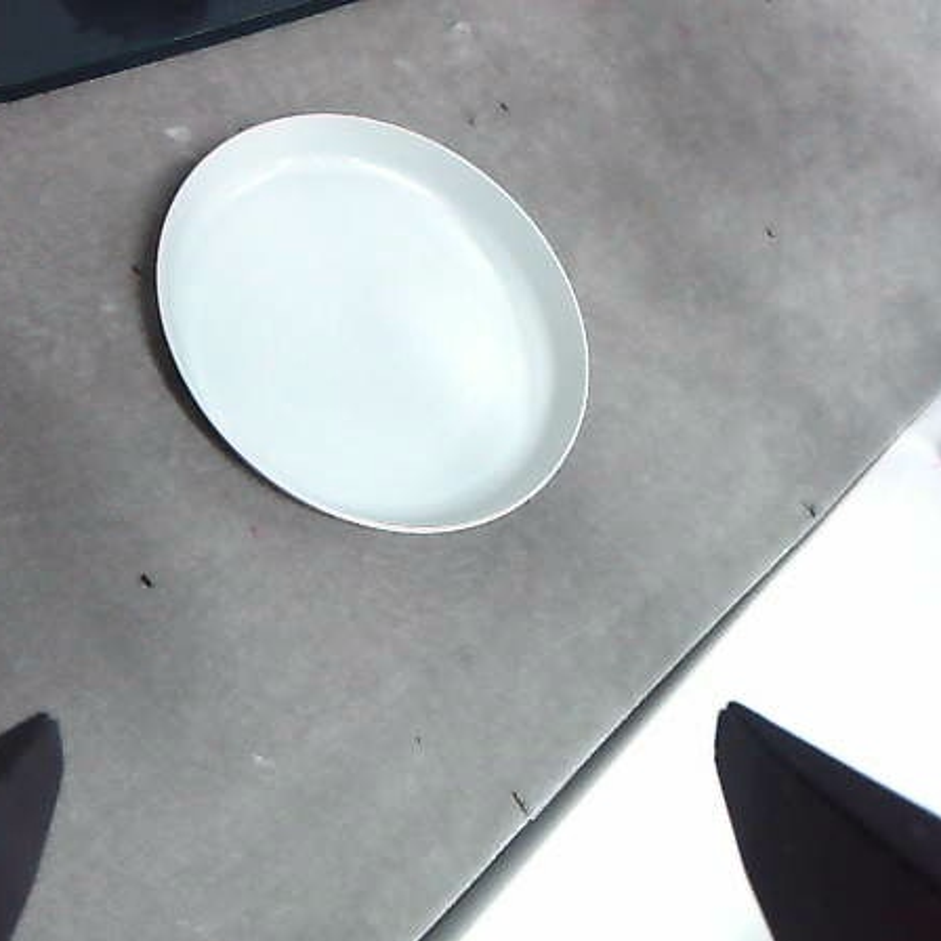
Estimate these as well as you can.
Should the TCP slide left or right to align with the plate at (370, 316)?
Left.
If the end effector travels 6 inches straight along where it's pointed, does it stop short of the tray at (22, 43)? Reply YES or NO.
YES.
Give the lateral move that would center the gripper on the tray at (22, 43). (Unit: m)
Left: 0.145 meters.
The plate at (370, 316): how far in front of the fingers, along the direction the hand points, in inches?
11.7 inches.
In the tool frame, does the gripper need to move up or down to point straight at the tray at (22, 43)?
Up.
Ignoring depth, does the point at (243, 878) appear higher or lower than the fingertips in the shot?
Lower.
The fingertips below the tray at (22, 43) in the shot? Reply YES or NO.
YES.
